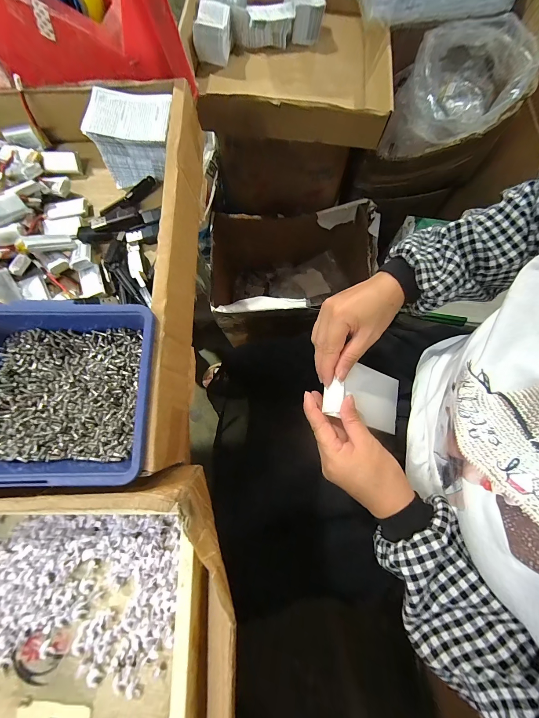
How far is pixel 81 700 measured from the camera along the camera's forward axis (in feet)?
0.621

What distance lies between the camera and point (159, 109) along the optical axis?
24.6 centimetres

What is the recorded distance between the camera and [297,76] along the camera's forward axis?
1.682 ft

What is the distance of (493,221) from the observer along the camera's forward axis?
27.5 centimetres

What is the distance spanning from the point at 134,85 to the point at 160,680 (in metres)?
0.483

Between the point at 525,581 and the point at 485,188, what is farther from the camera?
the point at 485,188

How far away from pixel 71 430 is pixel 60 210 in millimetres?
222

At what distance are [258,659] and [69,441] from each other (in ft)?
3.611

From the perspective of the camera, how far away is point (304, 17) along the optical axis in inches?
20.57

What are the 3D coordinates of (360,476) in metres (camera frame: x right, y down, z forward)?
(0.083, 0.107, 0.247)

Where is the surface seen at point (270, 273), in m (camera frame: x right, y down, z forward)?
(0.004, -0.299, 0.950)

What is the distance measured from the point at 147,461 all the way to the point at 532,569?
0.246 meters

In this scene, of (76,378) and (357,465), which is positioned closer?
(76,378)

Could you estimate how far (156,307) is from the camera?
20.2cm

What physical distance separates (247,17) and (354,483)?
820 mm

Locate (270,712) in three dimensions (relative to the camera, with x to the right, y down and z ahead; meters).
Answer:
(0.002, 1.021, 0.780)

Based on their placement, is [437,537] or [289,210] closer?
[437,537]

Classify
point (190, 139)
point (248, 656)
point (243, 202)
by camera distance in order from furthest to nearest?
point (248, 656) > point (243, 202) > point (190, 139)

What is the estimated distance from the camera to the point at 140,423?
0.598 ft

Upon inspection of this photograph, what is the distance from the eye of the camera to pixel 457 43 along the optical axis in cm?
52.1

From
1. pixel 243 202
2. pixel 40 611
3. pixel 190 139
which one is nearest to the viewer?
pixel 40 611

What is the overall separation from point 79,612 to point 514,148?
1.174 meters

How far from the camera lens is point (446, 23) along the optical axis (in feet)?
1.590
